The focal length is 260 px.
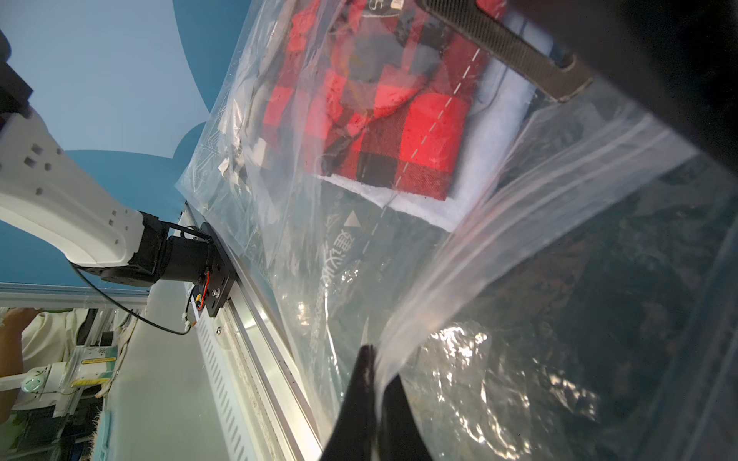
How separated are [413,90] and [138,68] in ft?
2.300

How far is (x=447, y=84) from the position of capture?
153 millimetres

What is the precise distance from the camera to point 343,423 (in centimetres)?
6.3

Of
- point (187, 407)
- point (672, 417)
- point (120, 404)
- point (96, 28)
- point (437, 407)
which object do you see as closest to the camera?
point (672, 417)

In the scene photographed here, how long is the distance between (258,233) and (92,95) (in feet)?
1.741

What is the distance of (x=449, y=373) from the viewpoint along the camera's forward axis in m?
0.158

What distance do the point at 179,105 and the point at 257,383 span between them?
25.28 inches

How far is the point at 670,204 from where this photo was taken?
0.364ft

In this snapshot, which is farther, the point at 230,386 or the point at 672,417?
the point at 230,386

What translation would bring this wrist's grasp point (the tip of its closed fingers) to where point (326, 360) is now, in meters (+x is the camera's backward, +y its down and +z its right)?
(-0.128, 0.059, -0.036)

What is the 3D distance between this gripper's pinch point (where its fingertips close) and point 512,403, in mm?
92

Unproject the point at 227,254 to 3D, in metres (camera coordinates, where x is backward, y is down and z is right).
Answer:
(-0.413, 0.047, -0.224)

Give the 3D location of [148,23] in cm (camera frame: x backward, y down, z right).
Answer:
(-54.7, -39.6, -46.6)

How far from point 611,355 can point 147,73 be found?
836 millimetres

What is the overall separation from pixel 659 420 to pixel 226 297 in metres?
0.430

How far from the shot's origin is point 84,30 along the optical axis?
49.7 cm

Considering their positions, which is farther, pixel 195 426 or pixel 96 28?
pixel 96 28

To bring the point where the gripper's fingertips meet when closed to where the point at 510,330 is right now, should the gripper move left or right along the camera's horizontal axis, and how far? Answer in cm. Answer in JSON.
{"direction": "right", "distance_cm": 7.8}

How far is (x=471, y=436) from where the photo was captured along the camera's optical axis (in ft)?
0.469

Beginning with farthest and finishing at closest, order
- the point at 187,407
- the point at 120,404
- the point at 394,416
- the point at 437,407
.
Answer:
the point at 120,404
the point at 187,407
the point at 437,407
the point at 394,416

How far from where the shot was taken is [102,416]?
2.215ft

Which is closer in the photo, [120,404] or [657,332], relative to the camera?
[657,332]

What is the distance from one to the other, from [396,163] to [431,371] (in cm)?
12.7

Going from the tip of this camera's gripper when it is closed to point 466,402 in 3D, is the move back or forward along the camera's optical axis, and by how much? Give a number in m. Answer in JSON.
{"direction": "forward", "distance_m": 0.053}

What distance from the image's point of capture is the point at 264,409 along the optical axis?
268mm

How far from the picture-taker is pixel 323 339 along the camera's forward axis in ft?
0.754

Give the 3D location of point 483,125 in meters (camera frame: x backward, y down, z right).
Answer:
(-0.150, -0.053, 0.067)
